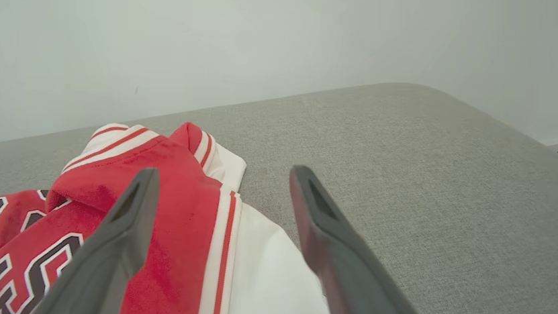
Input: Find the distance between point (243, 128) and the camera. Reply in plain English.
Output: Measured from the camera, point (243, 128) is 15.9 in away.
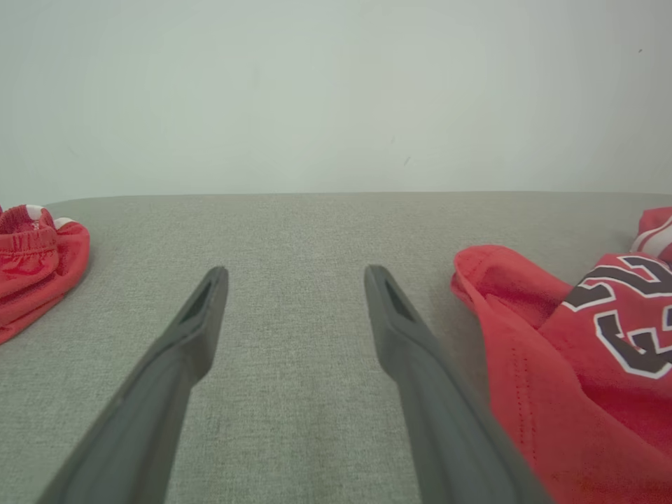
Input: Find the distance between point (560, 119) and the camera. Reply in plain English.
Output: Measured from the camera, point (560, 119) is 26.4 in away.
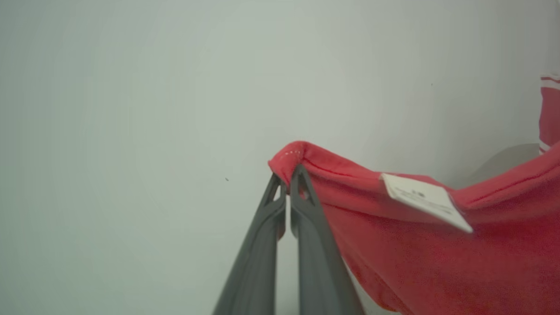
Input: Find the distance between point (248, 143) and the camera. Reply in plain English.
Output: Measured from the camera, point (248, 143) is 18.4 in away.
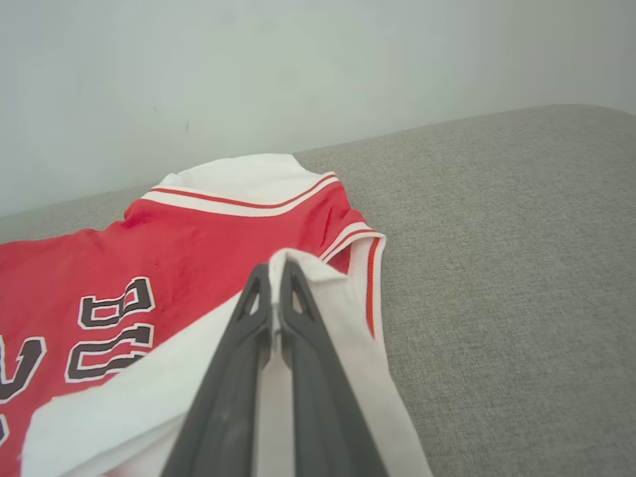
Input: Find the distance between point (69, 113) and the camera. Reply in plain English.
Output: Measured from the camera, point (69, 113) is 17.4 in away.
